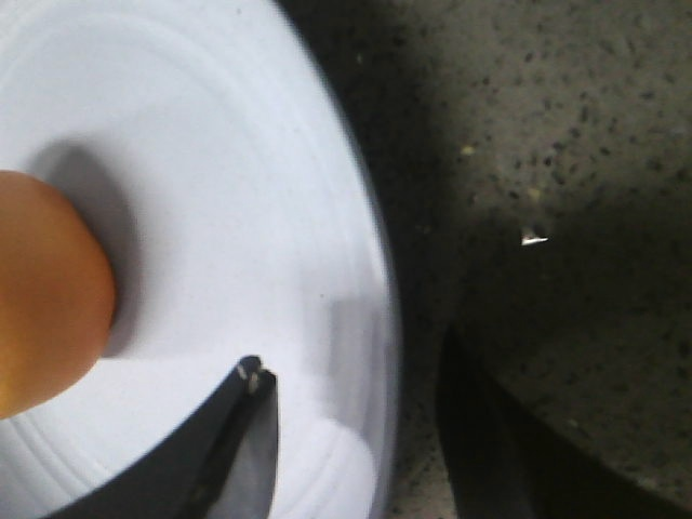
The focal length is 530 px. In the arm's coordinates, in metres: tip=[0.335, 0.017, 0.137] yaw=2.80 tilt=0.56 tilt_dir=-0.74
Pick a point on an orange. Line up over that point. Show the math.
Orange: at (43, 293)
Going straight down, the gripper lands at: (387, 369)
Offset right in the picture ≈ -0.086 m
Offset up in the picture ≈ 0.018 m
Picture right, in the arm's axes = (cos(yaw), sin(yaw)) = (cos(2.80), sin(2.80)) = (-0.942, 0.335)
Picture up, in the arm's axes = (-sin(yaw), cos(yaw)) = (-0.335, -0.942)
Move = offset right × picture right + offset up × picture up = -0.086 × (-0.942, 0.335) + 0.018 × (-0.335, -0.942) = (0.075, -0.046) m
New position = tip + move = (0.335, 0.017) + (0.075, -0.046) = (0.410, -0.029) m
Length of the move = √(0.075² + (-0.046)²) = 0.088 m
Lined up before moving (within 0.02 m)? 0.088 ≥ 0.02, so no
